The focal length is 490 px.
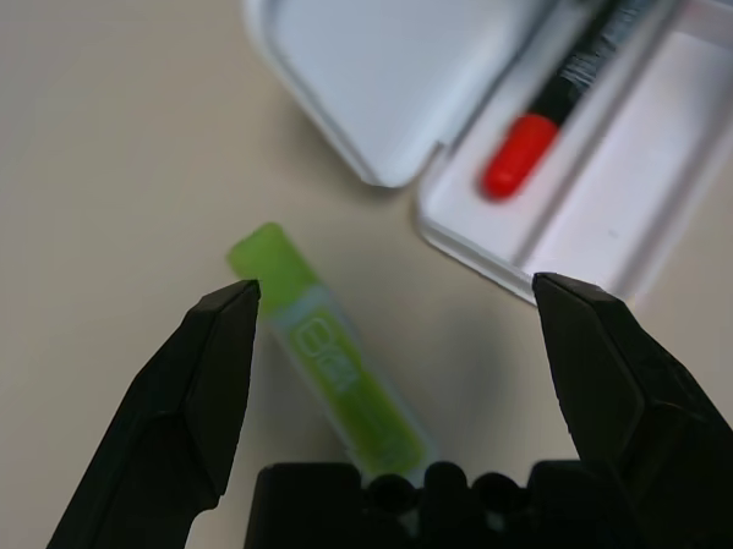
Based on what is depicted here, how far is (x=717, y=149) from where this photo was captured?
0.610ft

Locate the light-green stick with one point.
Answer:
[333,358]

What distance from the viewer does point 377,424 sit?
0.16 meters

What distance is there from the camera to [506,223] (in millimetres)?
183

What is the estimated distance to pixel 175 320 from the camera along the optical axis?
188mm

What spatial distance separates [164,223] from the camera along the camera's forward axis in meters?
0.20

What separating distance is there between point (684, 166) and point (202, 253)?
191 millimetres

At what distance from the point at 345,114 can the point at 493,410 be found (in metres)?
0.11

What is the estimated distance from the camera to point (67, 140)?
0.22m

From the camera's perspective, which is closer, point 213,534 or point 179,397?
point 179,397

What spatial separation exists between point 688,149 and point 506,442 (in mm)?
132

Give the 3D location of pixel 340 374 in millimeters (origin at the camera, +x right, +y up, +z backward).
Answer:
(-9, -35, -167)

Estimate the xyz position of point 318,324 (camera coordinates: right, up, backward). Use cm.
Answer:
(-1.7, -1.8, -17.3)

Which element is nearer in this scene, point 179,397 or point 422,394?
point 179,397

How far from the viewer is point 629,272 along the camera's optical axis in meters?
0.17

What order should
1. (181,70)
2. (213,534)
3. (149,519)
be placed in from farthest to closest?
(181,70), (213,534), (149,519)

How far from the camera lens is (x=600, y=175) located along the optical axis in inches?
7.37

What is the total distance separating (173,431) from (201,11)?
0.22 metres
